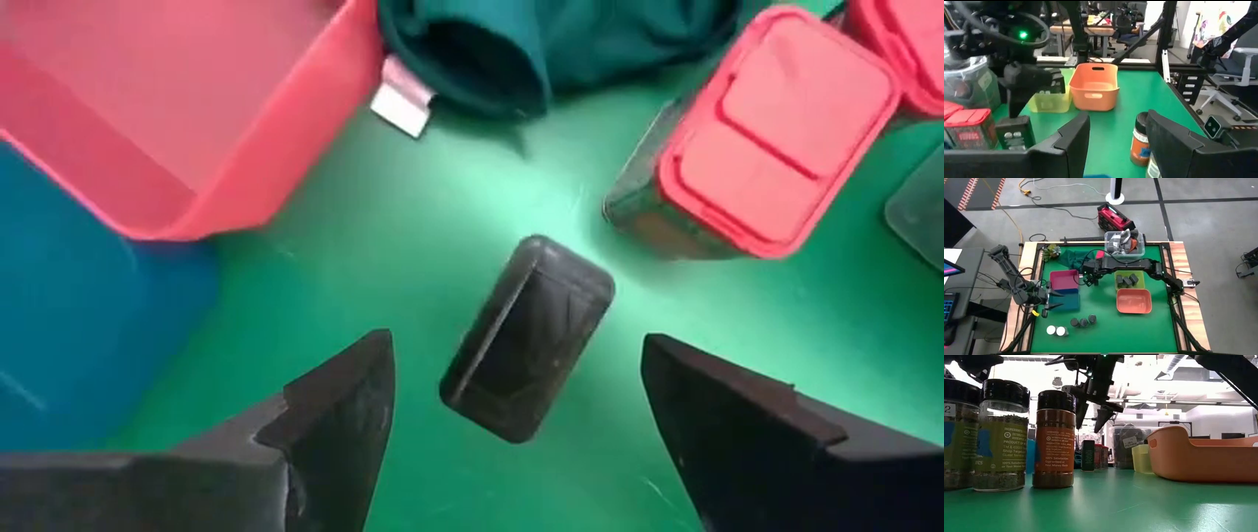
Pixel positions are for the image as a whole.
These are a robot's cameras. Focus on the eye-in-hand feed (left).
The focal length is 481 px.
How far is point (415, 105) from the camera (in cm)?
21.0
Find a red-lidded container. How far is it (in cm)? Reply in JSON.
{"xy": [768, 126], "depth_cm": 13.6}
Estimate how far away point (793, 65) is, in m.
0.135
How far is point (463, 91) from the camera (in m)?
0.188
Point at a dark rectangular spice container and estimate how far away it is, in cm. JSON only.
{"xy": [527, 339], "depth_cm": 13.8}
